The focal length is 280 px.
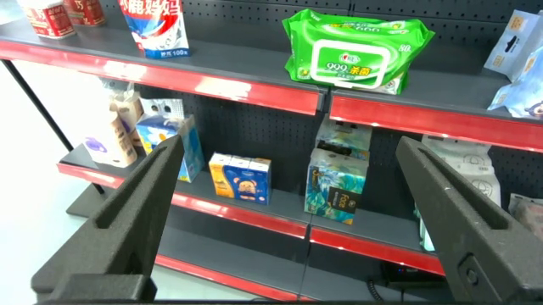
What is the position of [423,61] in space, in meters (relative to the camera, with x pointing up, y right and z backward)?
(0.196, 0.308, -0.566)

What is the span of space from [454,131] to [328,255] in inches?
28.09

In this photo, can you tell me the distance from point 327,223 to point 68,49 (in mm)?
721

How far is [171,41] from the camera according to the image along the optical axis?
546mm

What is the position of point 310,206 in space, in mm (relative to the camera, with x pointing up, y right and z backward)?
(-129, 98, -733)

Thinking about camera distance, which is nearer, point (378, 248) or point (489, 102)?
point (489, 102)

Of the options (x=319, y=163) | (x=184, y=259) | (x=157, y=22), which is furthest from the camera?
(x=184, y=259)

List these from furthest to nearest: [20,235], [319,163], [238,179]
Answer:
1. [20,235]
2. [238,179]
3. [319,163]

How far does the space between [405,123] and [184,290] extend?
95.8 centimetres

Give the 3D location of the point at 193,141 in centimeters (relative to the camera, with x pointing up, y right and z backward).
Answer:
(4.3, -22.4, -78.2)

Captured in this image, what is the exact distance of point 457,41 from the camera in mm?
610

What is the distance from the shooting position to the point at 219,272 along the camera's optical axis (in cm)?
96.4

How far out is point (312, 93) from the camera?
47.9 centimetres

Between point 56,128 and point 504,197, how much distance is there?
5.172 ft

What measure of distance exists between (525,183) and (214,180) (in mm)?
868

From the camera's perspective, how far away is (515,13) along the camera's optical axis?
1.581 ft

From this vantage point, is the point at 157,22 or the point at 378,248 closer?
the point at 157,22

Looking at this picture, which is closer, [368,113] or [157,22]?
[368,113]

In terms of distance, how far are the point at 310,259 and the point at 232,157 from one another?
53.4 centimetres

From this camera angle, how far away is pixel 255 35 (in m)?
0.655

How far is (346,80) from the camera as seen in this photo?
460 millimetres

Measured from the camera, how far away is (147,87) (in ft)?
2.930

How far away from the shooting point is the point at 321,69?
1.500ft
